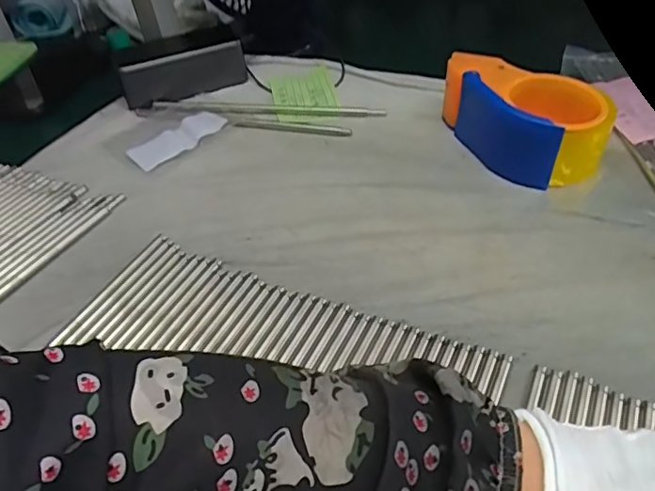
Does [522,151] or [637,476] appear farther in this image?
[522,151]

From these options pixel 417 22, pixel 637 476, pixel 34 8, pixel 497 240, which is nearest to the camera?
pixel 637 476

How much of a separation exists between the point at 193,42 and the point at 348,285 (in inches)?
13.36

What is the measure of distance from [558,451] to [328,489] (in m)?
0.10

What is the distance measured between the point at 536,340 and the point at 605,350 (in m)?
0.04

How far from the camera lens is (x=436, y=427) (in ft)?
0.71

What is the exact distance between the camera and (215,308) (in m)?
0.38

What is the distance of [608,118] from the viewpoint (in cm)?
41.9

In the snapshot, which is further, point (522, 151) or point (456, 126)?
point (456, 126)

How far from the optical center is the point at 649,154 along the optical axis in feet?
1.47

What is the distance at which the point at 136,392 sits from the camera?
7.31 inches

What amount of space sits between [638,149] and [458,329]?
9.66 inches

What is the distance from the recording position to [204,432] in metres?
0.19

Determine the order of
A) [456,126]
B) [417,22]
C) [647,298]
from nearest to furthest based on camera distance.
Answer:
1. [647,298]
2. [456,126]
3. [417,22]

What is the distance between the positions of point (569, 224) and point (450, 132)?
0.15 m

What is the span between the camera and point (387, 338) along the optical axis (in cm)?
34.0

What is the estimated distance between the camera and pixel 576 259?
0.38 meters

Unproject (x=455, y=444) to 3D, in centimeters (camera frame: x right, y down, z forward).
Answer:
(4.8, 7.5, 20.8)

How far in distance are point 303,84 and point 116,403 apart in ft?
1.52

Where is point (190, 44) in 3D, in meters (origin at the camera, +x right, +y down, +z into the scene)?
(-0.144, -0.211, 0.582)

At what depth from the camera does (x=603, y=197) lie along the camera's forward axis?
1.382 feet

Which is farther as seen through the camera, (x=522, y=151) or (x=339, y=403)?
(x=522, y=151)

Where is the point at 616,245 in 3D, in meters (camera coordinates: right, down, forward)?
(0.201, 0.000, 0.384)
